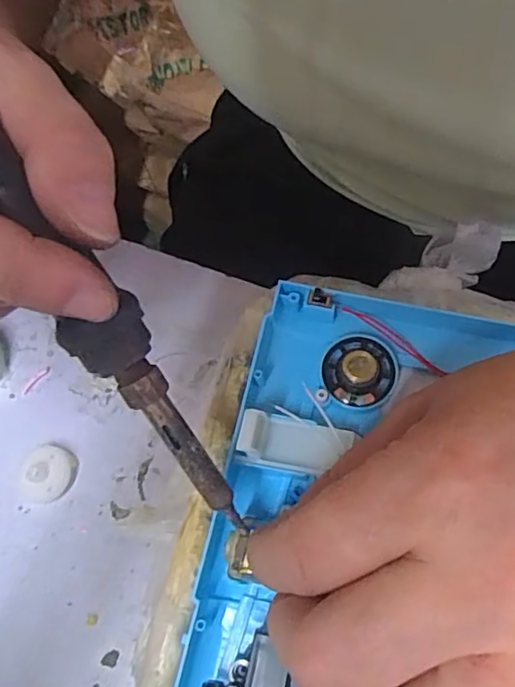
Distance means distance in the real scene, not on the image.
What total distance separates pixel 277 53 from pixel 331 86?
0.02 m

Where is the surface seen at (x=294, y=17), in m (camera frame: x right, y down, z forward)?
(0.015, -0.117, 0.200)

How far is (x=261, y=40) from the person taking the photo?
0.22 meters

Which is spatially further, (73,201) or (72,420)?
(72,420)

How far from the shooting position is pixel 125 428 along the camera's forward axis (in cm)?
25.6

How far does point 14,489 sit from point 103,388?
53 mm

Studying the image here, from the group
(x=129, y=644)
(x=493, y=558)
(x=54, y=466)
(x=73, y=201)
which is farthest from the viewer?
(x=54, y=466)

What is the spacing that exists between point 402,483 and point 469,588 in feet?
0.08

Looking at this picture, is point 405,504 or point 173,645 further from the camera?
point 173,645

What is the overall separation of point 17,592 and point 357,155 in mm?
229

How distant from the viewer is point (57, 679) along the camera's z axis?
0.22 meters

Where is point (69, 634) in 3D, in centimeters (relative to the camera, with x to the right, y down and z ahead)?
(-6.9, 11.0, 22.6)

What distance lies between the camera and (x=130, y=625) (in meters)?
0.23

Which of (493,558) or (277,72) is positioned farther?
(277,72)

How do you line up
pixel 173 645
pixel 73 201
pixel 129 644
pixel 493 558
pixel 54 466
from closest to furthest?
pixel 493 558 → pixel 73 201 → pixel 173 645 → pixel 129 644 → pixel 54 466

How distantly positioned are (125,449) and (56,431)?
0.03 meters

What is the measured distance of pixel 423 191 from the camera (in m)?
0.26

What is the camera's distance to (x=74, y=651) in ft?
0.73

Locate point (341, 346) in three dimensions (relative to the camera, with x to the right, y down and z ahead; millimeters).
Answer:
(35, 1, 220)

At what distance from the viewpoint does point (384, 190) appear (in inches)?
10.92

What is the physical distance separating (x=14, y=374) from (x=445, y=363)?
0.19 meters

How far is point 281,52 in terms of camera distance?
0.702 ft

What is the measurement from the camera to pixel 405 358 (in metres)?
0.22
